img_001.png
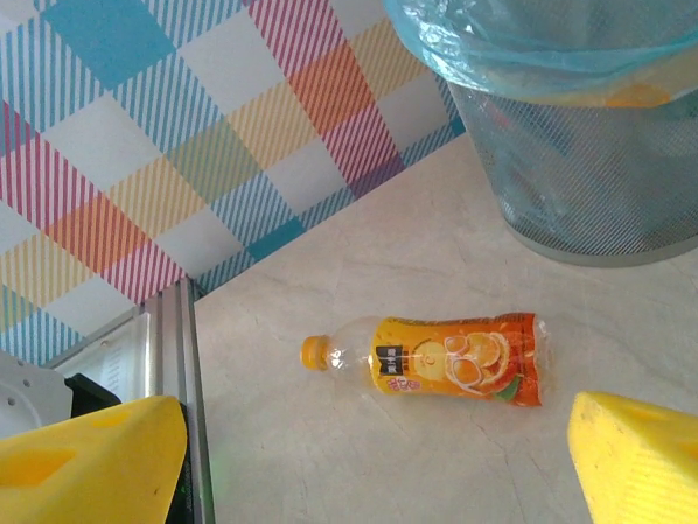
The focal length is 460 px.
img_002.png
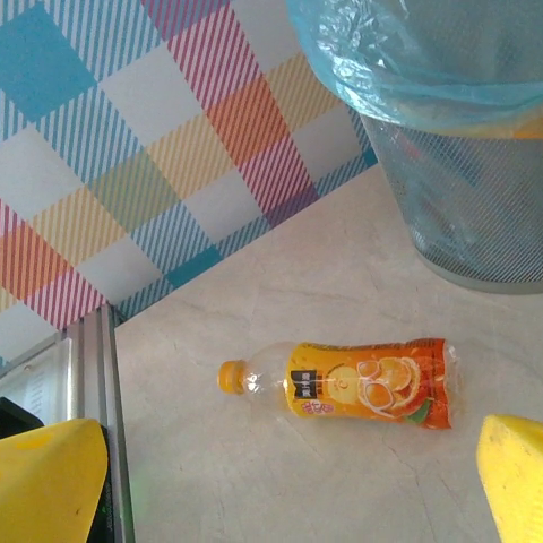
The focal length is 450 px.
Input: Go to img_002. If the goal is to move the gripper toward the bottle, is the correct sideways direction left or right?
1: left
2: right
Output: 2
